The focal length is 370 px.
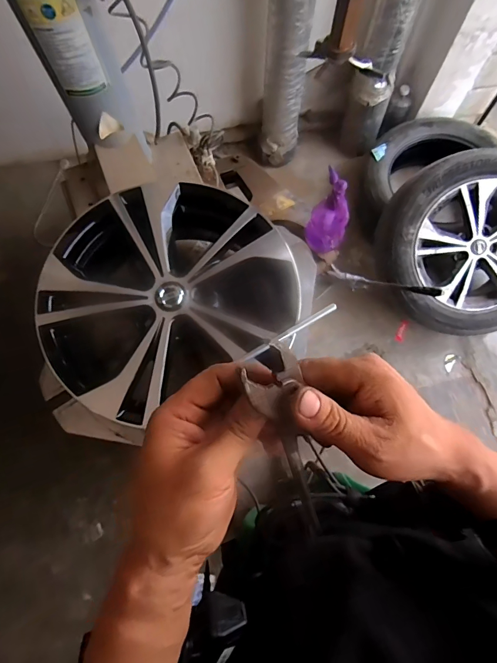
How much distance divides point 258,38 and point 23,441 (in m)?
1.689

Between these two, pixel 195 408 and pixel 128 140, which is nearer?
pixel 195 408

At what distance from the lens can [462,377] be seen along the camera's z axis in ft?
4.656

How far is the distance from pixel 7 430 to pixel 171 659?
1401mm

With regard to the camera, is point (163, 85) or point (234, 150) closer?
point (163, 85)

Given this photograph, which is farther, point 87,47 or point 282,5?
point 282,5

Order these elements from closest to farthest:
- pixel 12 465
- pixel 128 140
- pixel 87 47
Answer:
pixel 87 47 → pixel 128 140 → pixel 12 465

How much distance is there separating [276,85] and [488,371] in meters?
1.332

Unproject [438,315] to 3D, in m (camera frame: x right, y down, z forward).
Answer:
(0.657, -0.056, 1.274)

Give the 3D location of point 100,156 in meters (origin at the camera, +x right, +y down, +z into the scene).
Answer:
(-0.394, -0.465, 0.981)

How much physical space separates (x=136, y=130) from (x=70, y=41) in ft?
0.992

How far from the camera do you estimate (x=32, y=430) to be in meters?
1.368

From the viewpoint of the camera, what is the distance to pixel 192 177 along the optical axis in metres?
1.155

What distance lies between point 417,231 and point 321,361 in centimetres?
115.3

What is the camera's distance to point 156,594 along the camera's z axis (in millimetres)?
217

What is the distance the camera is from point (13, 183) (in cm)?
150.0

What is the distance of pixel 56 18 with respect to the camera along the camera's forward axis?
70.5 centimetres

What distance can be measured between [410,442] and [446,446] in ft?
0.108

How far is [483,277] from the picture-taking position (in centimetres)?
127.4

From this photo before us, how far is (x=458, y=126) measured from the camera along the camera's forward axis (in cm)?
150.1

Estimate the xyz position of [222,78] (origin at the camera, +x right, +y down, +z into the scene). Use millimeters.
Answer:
(-104, -1003, 1462)

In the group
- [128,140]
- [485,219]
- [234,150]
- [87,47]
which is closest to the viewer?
[87,47]

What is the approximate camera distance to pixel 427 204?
119.3 cm
